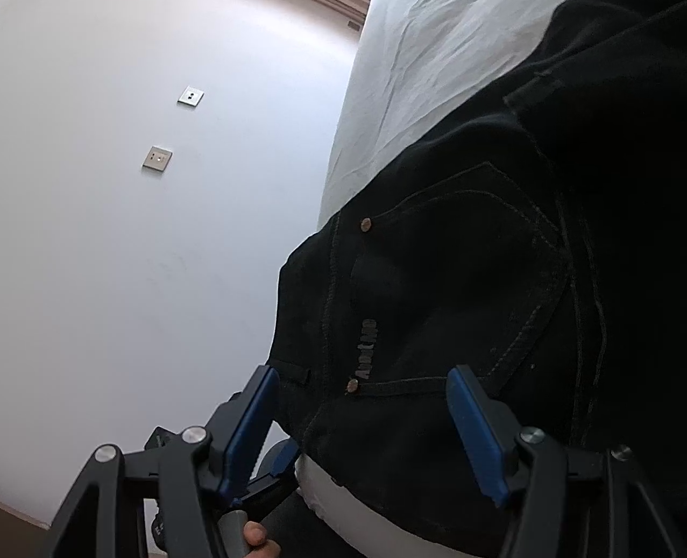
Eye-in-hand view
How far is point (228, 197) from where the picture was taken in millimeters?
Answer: 1208
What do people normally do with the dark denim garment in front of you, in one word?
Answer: Wear
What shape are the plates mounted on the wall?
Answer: The plates on the wall are roughly square.
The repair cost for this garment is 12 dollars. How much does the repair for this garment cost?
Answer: The repair costs 12 dollars.
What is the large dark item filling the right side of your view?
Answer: A pair of black jeans
